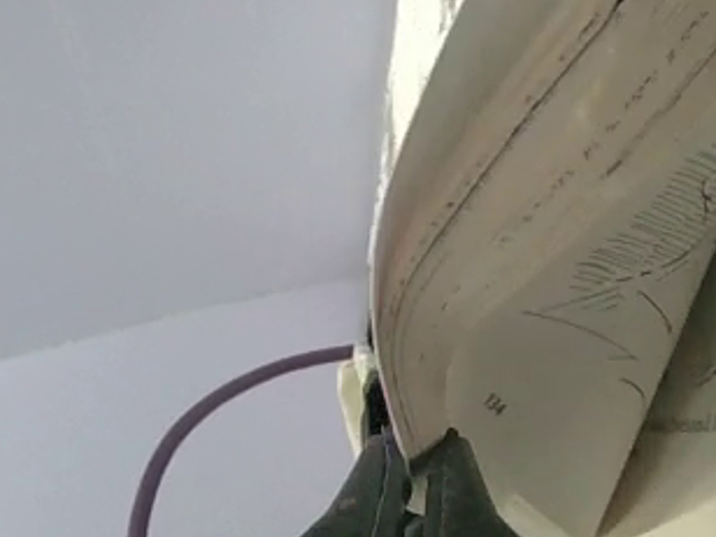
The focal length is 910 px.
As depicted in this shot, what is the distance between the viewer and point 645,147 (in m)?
0.172

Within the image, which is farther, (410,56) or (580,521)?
(410,56)

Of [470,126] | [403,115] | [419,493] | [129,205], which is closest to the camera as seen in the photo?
[419,493]

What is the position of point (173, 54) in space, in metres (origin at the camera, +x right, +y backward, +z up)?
(-0.133, -0.699, 0.155)

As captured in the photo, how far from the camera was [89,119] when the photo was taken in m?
0.741

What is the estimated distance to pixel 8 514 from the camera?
3.224ft

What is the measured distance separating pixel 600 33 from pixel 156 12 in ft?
1.762

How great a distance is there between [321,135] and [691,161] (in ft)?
2.230

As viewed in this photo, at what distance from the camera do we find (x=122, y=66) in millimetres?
696

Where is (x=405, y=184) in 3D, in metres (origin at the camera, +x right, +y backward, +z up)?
(0.009, -0.160, 0.014)

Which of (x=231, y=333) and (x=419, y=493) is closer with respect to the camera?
(x=419, y=493)

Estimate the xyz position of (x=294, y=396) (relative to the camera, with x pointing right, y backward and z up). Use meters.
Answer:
(-0.070, -1.043, -0.146)

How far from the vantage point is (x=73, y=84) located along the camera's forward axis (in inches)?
27.60

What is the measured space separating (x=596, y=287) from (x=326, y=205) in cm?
78.7

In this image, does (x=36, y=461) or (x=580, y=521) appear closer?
(x=580, y=521)

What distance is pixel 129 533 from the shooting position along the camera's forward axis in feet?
3.161

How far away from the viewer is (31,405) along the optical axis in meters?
1.035

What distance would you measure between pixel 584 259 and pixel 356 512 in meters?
0.088

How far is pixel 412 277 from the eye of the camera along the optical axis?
158mm

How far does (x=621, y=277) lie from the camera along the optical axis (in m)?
0.180

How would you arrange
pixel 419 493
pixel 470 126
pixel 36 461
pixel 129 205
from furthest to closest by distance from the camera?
pixel 36 461 → pixel 129 205 → pixel 470 126 → pixel 419 493

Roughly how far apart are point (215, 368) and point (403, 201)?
0.921 meters

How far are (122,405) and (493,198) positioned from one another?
0.932m
